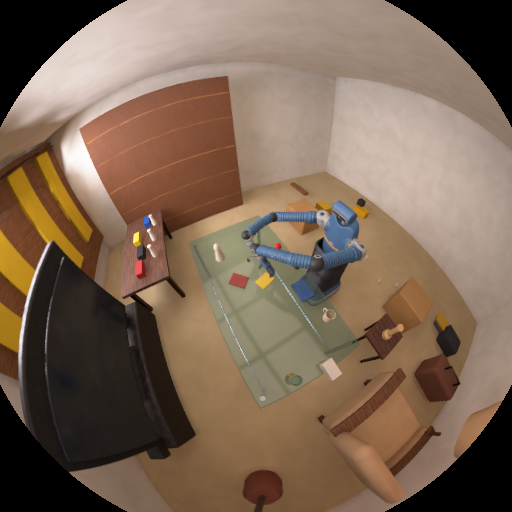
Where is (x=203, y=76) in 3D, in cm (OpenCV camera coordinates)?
(-89.5, -306.2, 169.1)

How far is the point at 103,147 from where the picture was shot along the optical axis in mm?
1462

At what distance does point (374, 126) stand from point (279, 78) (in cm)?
230.0

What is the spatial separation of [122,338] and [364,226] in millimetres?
4244

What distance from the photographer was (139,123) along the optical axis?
155.2cm

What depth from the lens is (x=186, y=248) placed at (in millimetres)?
2921

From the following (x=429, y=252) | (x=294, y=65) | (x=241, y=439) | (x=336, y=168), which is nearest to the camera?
(x=241, y=439)

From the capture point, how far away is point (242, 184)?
3.806 metres

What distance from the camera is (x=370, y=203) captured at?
355.6 cm

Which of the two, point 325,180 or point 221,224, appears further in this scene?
point 325,180

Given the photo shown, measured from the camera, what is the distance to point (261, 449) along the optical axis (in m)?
1.034

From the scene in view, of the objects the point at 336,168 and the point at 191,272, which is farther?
the point at 336,168

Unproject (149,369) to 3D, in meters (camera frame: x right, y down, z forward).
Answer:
(-1.108, 1.180, 1.280)

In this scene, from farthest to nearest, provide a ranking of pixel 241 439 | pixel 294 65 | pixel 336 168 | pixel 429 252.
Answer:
1. pixel 336 168
2. pixel 429 252
3. pixel 294 65
4. pixel 241 439

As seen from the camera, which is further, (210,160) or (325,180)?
(325,180)

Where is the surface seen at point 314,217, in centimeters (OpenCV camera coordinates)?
(56.5, -37.2, 157.5)

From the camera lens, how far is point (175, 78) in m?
1.518

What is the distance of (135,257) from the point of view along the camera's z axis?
2.002 m

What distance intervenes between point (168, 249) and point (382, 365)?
12.782ft

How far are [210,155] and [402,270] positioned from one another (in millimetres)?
3945

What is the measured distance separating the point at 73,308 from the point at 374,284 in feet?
11.693

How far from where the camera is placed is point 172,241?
3.062 metres

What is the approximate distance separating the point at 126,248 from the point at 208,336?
5.902 feet
